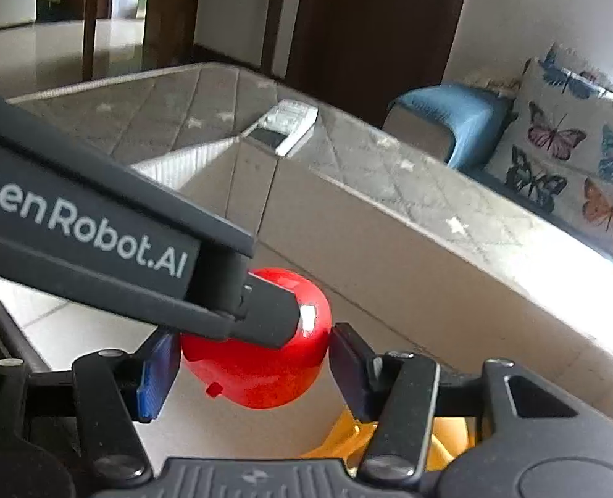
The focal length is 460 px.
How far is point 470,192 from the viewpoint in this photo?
1.560 feet

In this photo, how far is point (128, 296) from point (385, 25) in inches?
93.45

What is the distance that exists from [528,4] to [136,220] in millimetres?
1961

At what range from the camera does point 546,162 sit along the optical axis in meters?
1.32

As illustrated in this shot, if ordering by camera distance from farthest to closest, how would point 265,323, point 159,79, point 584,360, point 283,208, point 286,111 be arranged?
point 159,79 → point 286,111 → point 283,208 → point 584,360 → point 265,323

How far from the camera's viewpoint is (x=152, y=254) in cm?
6.5

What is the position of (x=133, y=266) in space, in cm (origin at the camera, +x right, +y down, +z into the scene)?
(-2.5, 0.3, 6.3)

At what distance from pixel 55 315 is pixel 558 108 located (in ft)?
4.98

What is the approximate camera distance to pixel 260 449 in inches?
7.71

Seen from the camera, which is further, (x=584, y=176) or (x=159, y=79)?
(x=584, y=176)

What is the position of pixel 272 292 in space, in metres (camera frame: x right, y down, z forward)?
(-0.009, 0.011, 0.119)

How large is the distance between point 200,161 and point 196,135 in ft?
0.65

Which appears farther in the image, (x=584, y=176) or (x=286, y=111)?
(x=584, y=176)

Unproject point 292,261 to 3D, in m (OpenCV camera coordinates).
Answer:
(-0.009, 0.009, 0.303)

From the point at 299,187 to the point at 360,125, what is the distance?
1.045 feet

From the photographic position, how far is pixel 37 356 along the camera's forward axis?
0.13 metres

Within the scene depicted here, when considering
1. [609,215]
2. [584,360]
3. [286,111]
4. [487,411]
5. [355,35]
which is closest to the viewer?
[487,411]

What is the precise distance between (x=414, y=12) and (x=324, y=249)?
6.938 ft

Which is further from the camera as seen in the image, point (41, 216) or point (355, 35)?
point (355, 35)

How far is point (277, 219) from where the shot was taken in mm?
295

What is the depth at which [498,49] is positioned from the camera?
1648 millimetres

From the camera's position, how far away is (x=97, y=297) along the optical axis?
0.06 meters

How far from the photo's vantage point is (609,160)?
1214 mm
